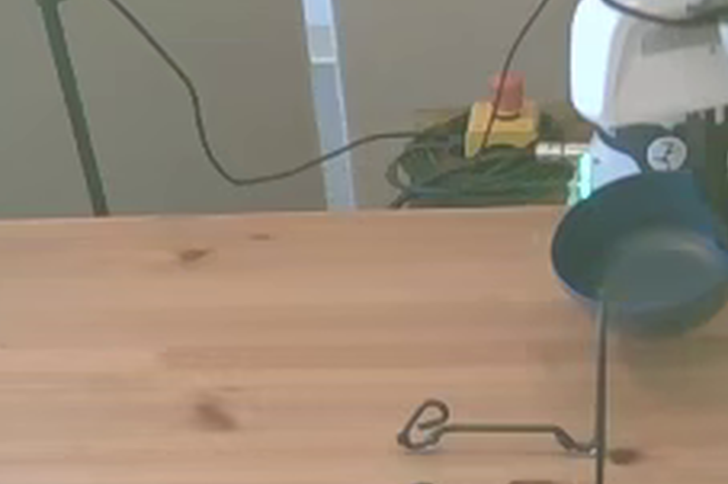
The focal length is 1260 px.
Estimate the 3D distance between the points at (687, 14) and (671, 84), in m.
0.040
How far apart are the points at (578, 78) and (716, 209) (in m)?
0.131
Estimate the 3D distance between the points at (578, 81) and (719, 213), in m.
0.131
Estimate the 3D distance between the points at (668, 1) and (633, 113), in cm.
6.6
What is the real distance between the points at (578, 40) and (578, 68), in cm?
1.6
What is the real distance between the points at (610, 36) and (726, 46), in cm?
8.1
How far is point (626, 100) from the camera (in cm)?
71.6
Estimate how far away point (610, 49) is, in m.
0.698
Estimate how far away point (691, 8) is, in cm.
70.9
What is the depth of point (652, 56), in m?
0.715
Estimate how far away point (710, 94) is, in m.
0.739
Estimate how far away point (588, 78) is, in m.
0.718
